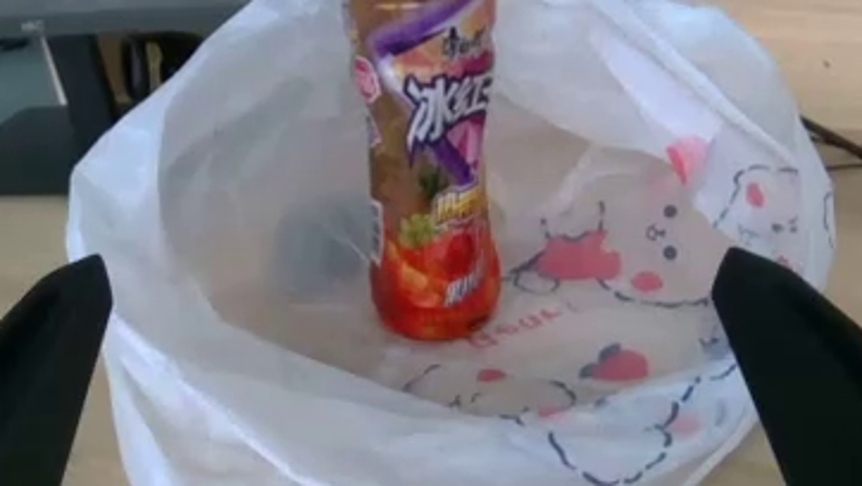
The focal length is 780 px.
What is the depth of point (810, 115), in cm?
53.9
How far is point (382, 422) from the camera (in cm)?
29.1
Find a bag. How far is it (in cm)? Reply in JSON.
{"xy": [389, 477], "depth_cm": 27.2}
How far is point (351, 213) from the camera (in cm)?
42.6
